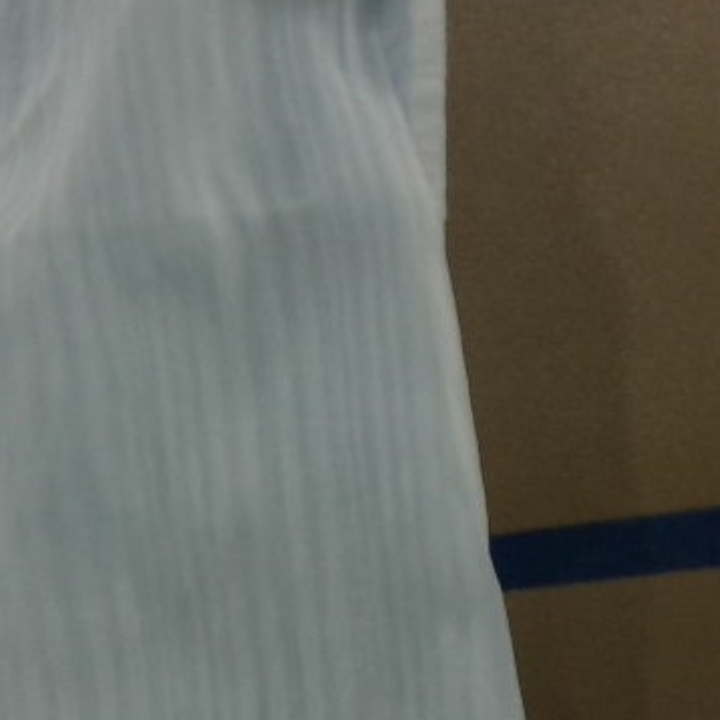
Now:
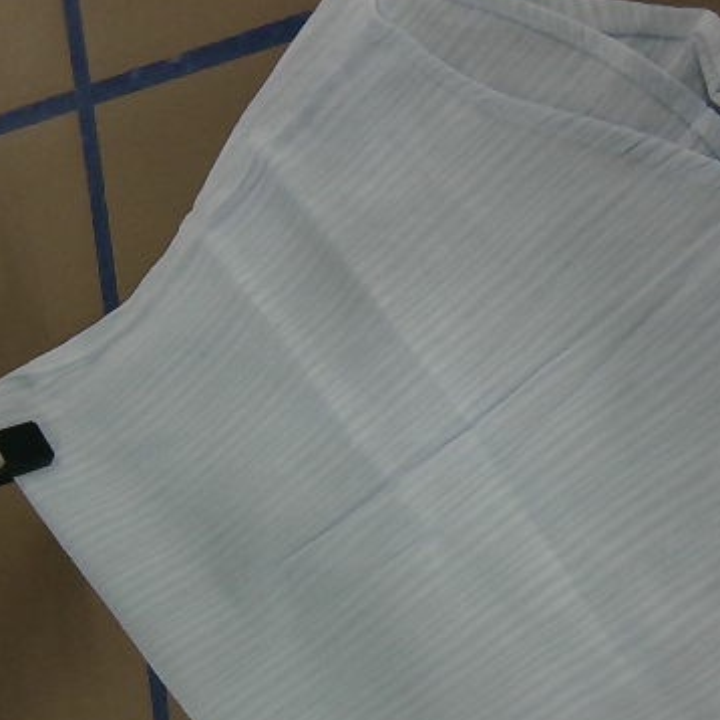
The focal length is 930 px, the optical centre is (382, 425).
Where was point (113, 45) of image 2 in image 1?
out of view
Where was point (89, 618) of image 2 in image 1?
out of view
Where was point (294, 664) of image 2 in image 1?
out of view
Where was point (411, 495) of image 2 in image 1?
out of view
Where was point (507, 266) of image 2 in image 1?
out of view
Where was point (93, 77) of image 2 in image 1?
out of view
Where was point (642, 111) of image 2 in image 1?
out of view
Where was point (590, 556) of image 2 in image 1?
out of view
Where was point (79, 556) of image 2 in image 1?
out of view
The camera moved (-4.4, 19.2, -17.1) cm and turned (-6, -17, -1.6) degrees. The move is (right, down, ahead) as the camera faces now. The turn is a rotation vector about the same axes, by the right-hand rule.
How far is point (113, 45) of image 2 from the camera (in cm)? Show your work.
In image 1: out of view, so can't triangulate
Estimated depth ~ 42.4 cm
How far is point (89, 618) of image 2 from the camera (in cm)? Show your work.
In image 1: out of view, so can't triangulate
Estimated depth ~ 46.1 cm
